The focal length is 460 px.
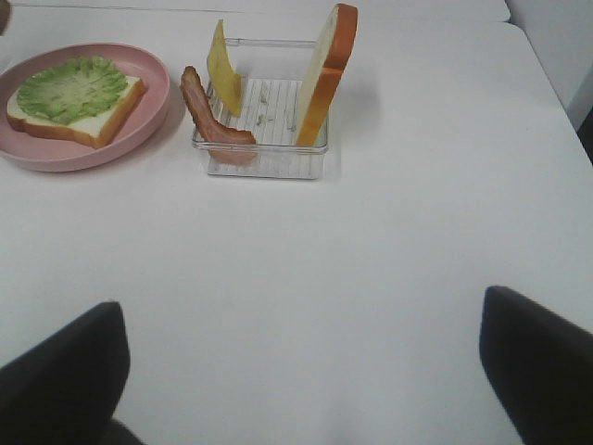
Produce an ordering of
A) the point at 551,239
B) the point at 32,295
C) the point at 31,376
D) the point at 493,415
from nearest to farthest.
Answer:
the point at 31,376 → the point at 493,415 → the point at 32,295 → the point at 551,239

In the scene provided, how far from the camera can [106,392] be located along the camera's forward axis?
10.5cm

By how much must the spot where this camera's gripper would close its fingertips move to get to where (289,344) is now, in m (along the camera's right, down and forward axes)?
(-0.006, 0.078, 0.244)

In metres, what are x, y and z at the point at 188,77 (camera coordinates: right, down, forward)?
(-0.103, -0.122, 0.443)

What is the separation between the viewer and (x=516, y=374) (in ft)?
0.337

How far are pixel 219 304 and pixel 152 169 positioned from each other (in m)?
0.180

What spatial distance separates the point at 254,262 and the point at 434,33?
1.479 ft

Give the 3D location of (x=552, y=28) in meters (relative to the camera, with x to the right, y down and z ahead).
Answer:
(0.323, -0.224, 0.590)

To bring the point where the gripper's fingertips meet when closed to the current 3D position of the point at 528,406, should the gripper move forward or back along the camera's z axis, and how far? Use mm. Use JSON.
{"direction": "back", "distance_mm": 21}

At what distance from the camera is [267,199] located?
46.2 centimetres

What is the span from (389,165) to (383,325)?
18.6 cm

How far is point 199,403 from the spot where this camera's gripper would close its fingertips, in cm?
25.3

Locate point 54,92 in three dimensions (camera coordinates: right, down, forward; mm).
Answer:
(-272, -127, 525)

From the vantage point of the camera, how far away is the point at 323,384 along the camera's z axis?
1.133ft

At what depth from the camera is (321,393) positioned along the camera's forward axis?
341mm

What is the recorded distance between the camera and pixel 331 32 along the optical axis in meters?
0.431

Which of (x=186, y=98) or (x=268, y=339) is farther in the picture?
(x=186, y=98)

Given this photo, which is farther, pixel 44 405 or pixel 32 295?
pixel 32 295

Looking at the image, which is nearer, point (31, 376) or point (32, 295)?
point (31, 376)

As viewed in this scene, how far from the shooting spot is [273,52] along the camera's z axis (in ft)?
1.854

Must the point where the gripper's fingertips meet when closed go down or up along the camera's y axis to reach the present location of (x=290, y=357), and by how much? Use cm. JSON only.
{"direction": "down", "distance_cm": 8.6}

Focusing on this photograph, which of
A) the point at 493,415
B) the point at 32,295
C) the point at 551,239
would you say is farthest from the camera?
the point at 551,239

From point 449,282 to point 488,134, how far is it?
20.9 cm

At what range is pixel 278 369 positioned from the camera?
0.352m

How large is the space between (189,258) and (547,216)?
34.1 centimetres

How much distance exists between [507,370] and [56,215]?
17.31 inches

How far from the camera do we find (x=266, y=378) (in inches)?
13.70
